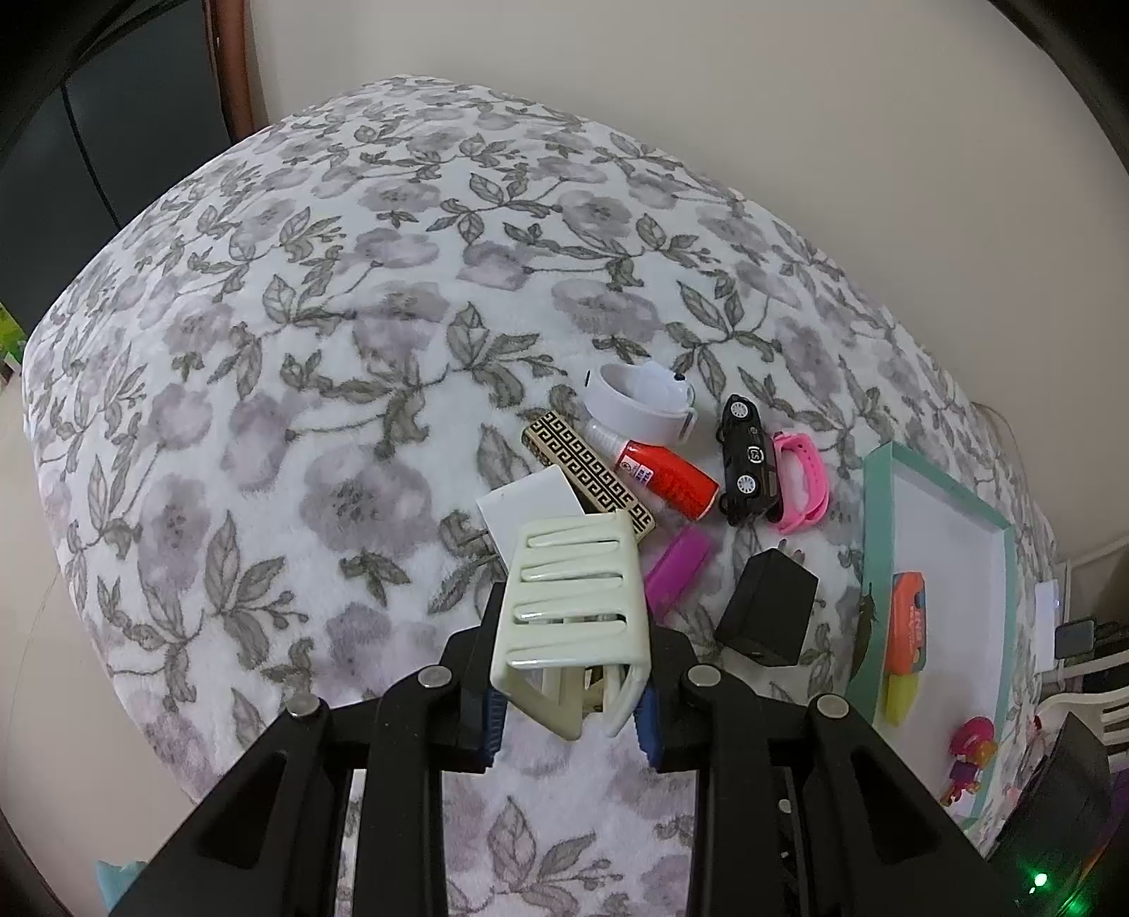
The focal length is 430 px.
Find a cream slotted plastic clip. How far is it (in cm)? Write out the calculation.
Pixel: (574, 606)
Edge pixels: (497, 635), (646, 619)
Size in pixels = √((646 - 497)² + (635 - 619)²) = 150 px
Physical size ≈ 3.0 cm
Depth = focal length · physical size / size in pixels = 430 · 3.0 / 150 = 8.6 cm
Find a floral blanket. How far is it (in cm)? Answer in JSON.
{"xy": [280, 389], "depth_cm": 21.3}
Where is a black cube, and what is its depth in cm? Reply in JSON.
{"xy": [766, 616], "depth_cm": 18.7}
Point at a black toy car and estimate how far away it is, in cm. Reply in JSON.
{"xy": [746, 444], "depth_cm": 21.3}
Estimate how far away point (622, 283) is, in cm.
28.2
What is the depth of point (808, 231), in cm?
37.2
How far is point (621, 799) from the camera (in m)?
0.17
